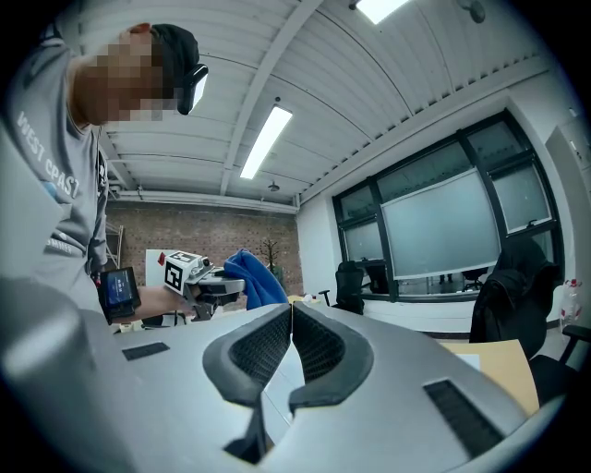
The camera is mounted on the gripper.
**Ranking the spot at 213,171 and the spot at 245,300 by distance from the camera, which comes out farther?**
the spot at 245,300

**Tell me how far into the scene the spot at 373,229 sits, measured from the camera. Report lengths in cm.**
239 cm

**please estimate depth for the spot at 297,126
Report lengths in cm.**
159 cm

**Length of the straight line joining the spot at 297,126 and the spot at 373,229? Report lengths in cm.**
213 cm

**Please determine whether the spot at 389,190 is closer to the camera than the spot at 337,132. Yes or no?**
no

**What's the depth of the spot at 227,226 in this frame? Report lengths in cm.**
289 cm

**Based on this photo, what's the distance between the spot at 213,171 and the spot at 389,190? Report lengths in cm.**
321 cm

